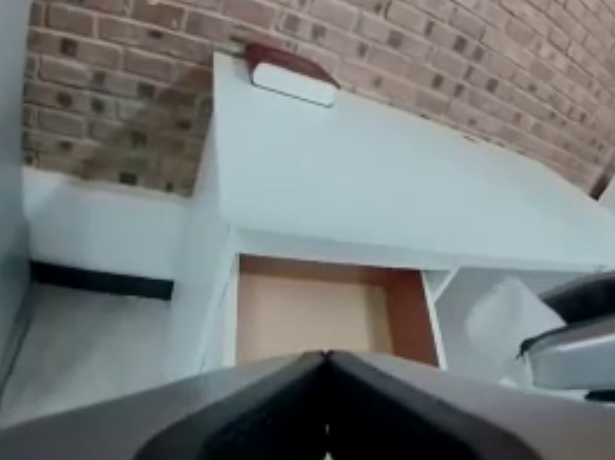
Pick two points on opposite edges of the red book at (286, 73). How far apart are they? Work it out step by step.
Actual size ≈ 16.2 cm
Edges: (248, 61), (335, 88)
Apparent size = √((335 − 248)² + (88 − 61)²) = 91 px
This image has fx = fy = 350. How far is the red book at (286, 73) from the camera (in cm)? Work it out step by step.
Depth = focal length × actual size / apparent size = 350 × 16.2 / 91 = 62.3 cm
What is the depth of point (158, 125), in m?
0.791
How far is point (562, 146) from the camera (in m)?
1.269
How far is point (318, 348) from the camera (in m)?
0.472
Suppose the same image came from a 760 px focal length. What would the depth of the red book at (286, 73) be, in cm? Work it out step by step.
Depth = focal length × actual size / apparent size = 760 × 16.2 / 91 = 135.3 cm
